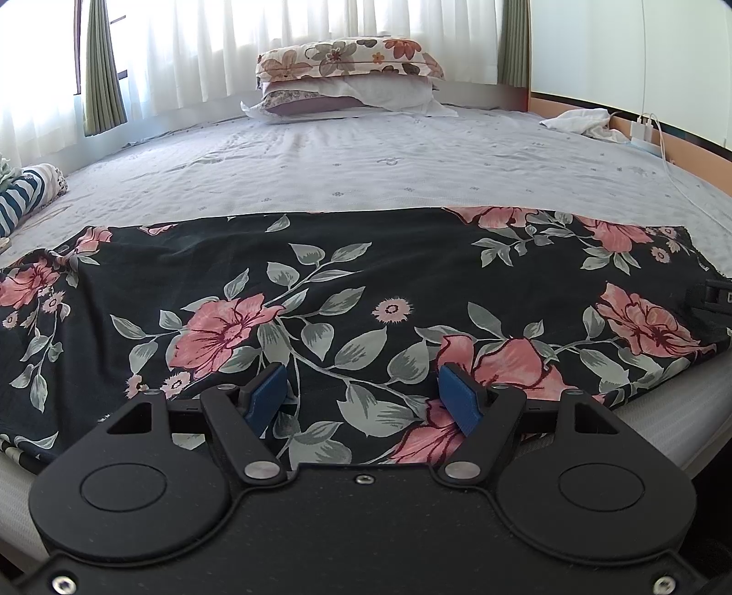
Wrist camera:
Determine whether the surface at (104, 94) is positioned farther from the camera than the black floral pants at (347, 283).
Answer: Yep
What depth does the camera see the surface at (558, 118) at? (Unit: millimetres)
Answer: 985
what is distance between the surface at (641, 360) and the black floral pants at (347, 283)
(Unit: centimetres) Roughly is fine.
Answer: 19
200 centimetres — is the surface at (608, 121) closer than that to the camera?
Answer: Yep
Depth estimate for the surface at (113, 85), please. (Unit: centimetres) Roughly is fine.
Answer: 114
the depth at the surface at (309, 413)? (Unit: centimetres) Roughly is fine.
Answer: 14
